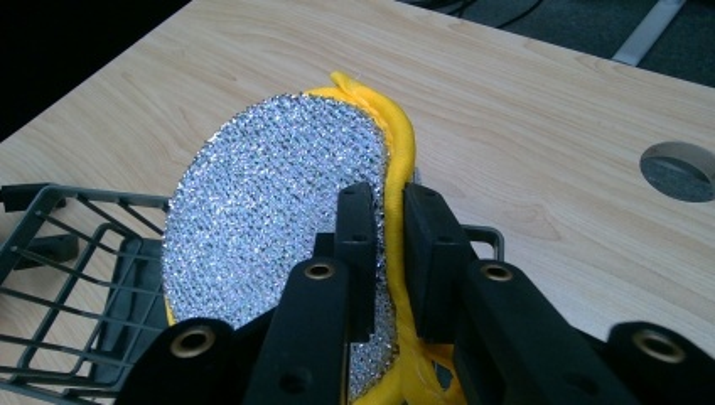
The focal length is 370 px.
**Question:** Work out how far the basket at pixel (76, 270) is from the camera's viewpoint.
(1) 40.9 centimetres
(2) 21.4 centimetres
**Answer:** 2

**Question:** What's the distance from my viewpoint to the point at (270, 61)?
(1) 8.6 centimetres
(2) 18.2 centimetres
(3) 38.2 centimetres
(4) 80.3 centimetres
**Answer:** 3

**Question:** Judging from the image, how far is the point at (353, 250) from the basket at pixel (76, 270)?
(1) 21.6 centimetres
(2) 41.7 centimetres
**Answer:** 1

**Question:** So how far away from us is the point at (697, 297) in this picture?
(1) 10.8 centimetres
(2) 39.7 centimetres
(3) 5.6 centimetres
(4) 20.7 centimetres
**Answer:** 4

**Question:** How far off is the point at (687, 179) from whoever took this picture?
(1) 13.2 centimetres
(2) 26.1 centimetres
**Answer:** 2

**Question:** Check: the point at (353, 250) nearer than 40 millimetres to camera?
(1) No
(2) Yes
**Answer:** 1

